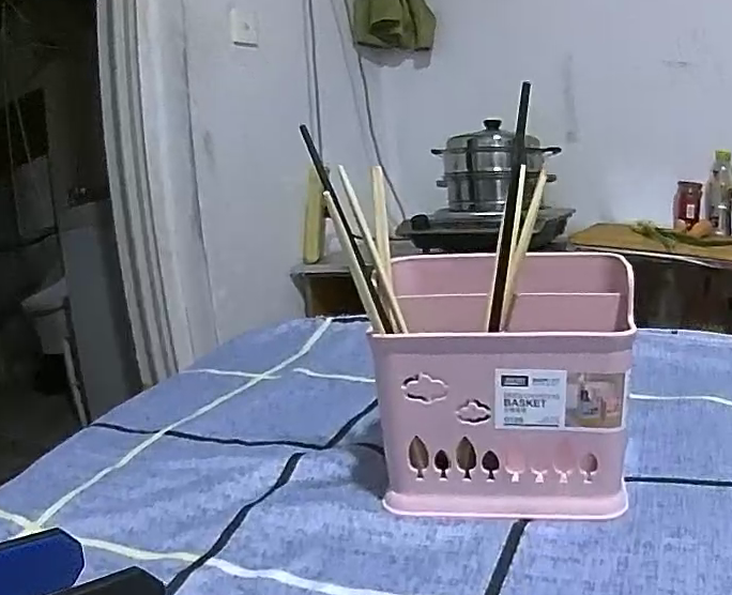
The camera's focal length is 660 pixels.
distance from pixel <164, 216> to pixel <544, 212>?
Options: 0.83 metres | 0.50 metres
0.83 metres
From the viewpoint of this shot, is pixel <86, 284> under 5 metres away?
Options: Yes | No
Yes
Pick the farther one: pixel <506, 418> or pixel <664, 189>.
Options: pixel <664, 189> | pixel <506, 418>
pixel <664, 189>
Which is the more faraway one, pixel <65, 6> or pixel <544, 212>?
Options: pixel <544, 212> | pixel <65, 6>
pixel <65, 6>
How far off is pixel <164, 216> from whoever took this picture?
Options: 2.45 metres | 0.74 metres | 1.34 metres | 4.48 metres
1.34 metres
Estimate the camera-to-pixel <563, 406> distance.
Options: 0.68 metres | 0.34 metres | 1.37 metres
0.34 metres
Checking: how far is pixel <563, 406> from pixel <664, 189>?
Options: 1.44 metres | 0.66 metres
1.44 metres
